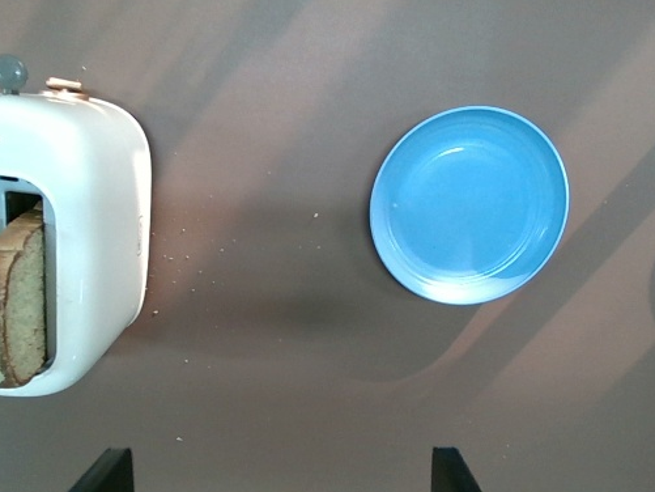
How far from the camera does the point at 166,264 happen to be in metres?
0.52

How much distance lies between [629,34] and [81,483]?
1.904ft

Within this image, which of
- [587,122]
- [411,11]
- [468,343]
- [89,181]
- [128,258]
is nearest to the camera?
[89,181]

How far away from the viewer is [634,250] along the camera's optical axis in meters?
0.56

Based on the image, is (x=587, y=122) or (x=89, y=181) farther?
(x=587, y=122)

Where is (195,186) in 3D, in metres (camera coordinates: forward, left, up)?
(0.505, 0.132, 0.059)

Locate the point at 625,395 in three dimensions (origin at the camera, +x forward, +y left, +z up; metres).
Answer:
(0.603, -0.356, -0.179)

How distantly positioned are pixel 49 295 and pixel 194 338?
0.20 metres

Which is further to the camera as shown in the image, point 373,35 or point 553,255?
point 553,255

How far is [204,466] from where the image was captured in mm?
584

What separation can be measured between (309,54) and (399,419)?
0.41 meters

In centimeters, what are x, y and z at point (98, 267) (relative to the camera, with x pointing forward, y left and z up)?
(37.2, 17.1, -1.6)

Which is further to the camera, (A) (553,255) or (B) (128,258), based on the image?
(A) (553,255)

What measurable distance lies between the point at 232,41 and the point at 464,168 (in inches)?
10.08

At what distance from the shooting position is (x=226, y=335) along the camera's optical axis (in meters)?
0.55

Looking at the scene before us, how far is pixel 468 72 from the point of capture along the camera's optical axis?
49.8 cm

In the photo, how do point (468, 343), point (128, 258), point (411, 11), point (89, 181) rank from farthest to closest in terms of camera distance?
point (468, 343)
point (411, 11)
point (128, 258)
point (89, 181)

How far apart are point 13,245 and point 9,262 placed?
1.8 centimetres

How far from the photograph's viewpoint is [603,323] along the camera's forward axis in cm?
57.7

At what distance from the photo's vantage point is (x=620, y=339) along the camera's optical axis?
1.913 ft

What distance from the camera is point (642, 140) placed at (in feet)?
1.73

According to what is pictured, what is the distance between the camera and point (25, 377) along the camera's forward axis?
0.33 meters

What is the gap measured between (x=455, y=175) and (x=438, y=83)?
3.61 inches
